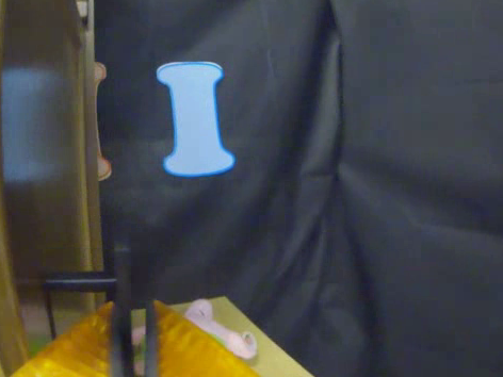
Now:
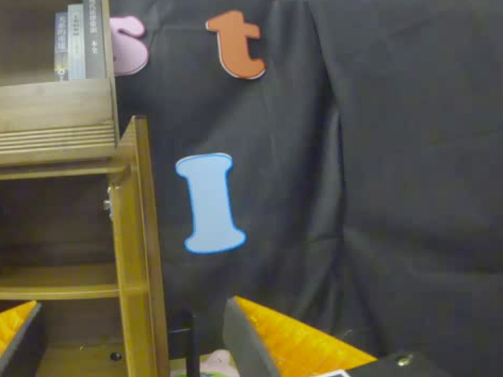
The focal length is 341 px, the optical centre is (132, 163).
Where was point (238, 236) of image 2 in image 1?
[225, 160]
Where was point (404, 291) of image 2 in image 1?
[405, 243]
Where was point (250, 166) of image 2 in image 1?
[243, 82]
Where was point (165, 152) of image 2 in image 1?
[145, 52]
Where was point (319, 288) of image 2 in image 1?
[310, 230]
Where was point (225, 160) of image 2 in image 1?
[214, 70]
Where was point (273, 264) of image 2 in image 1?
[262, 197]
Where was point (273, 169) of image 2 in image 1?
[267, 90]
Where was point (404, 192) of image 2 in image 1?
[412, 131]
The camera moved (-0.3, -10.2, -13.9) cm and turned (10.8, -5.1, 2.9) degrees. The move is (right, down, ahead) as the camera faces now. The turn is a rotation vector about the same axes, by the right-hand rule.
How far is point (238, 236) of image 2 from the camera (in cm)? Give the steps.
Same point in image 1: (225, 160)
Lens distortion: too large to triangulate
Depth ≈ 91.7 cm
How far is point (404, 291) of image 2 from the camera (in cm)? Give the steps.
Same point in image 1: (405, 243)
Lens distortion: too large to triangulate
Depth ≈ 66.8 cm
